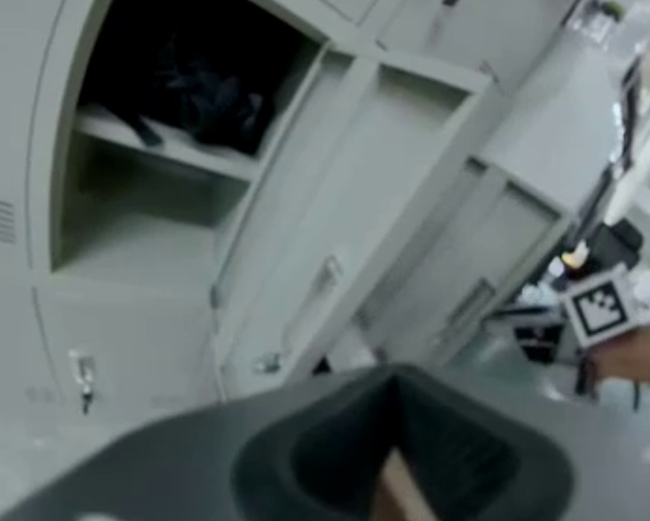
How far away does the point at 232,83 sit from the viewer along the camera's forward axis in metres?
0.329

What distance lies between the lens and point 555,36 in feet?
1.116

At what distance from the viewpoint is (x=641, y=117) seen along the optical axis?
85.26 inches

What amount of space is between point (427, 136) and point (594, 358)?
31.2 cm

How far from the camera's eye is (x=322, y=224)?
242mm

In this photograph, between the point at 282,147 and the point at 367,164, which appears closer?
the point at 367,164

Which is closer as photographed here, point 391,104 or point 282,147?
point 391,104

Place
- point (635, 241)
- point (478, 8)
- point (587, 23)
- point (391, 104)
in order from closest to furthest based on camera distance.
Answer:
point (391, 104) → point (478, 8) → point (587, 23) → point (635, 241)

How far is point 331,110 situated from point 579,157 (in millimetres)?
722

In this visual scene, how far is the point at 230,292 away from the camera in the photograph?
1.380ft

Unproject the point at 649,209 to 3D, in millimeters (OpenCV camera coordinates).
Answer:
(6125, -810, 3171)

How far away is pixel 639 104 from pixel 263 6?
4140 mm

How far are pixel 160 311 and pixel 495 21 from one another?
71.0 cm

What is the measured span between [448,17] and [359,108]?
0.828 feet

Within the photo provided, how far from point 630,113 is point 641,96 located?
25.4 centimetres

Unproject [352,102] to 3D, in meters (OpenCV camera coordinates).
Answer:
(0.019, -0.132, 0.214)

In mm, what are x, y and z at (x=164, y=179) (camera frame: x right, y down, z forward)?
(-386, -180, 636)

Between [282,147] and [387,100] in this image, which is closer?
[387,100]

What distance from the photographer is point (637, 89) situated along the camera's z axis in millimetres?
1506

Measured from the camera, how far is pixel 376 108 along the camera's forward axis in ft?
0.660

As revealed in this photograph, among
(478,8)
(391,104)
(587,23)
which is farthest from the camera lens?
(587,23)

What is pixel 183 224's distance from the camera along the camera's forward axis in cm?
57.4

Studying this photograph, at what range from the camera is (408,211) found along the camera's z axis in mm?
151
